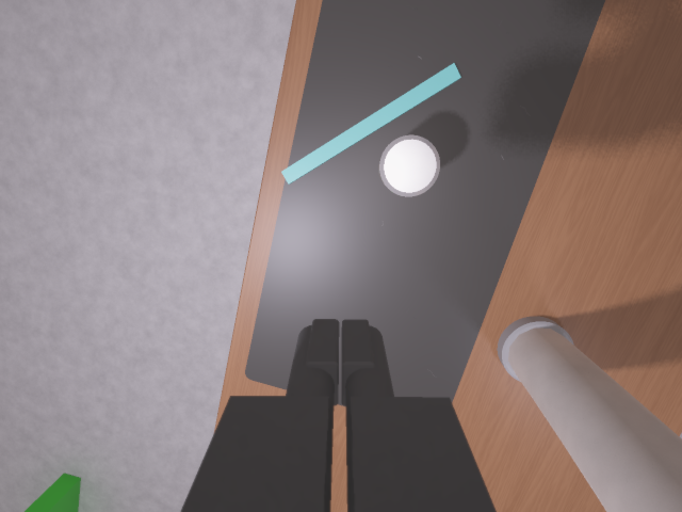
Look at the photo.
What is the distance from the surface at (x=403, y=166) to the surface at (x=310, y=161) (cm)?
16

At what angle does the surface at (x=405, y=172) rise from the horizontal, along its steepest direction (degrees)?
0

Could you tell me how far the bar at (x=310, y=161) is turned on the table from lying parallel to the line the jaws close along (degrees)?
31

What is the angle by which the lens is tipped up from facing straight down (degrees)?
14

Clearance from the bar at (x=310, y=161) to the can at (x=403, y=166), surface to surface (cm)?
3

